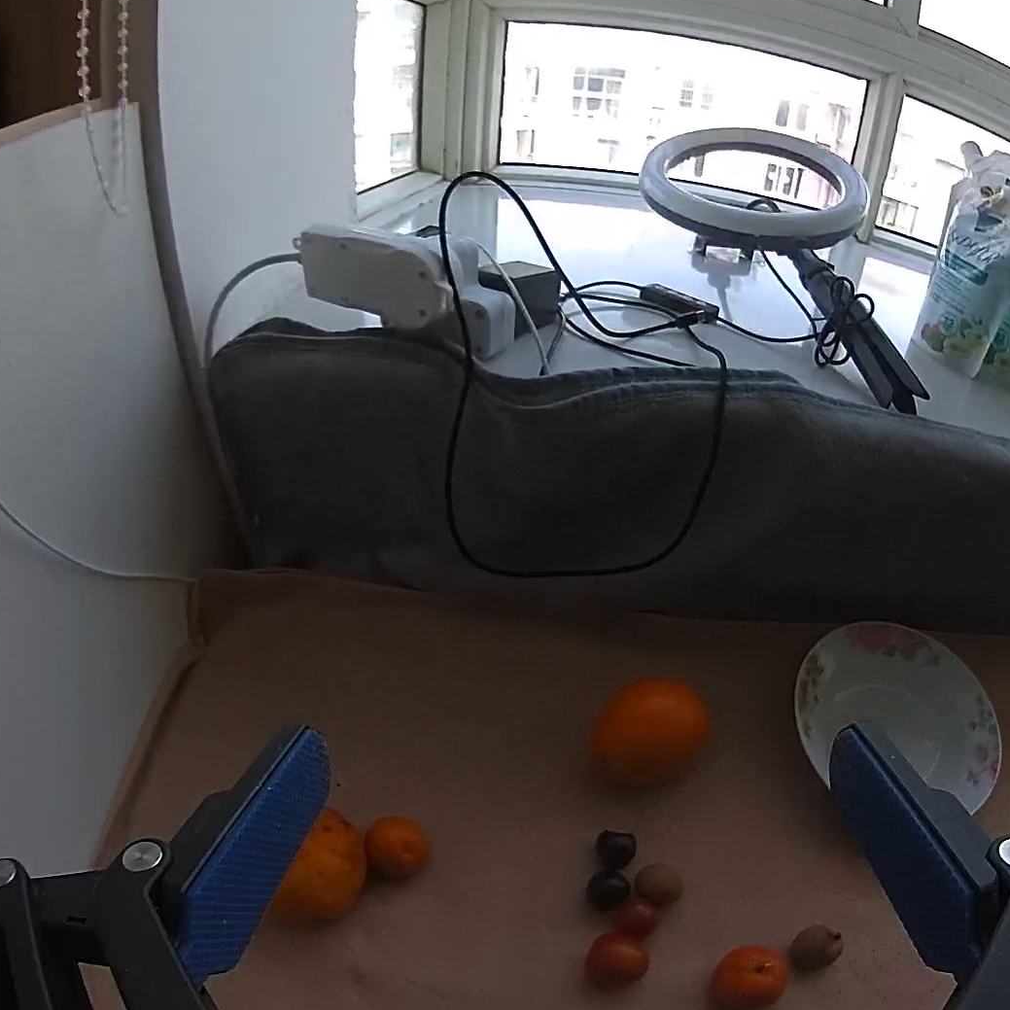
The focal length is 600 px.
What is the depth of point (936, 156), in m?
0.782
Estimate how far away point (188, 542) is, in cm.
37.7
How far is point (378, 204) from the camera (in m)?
0.650
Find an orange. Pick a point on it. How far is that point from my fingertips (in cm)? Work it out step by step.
Where the fingertips would meet: pixel (580, 709), depth ≈ 13.1 cm
Orange: pixel (653, 725), depth ≈ 34.0 cm
Forward = object depth − fingertip depth = 34.0 − 13.1 = 20.9 cm
Right of the fingertips ≈ 4.3 cm
Down from the fingertips ≈ 6.6 cm
Distance = √(forward² + right² + down²) = √(20.9² + 4.3² + 6.6²) = 22.3 cm
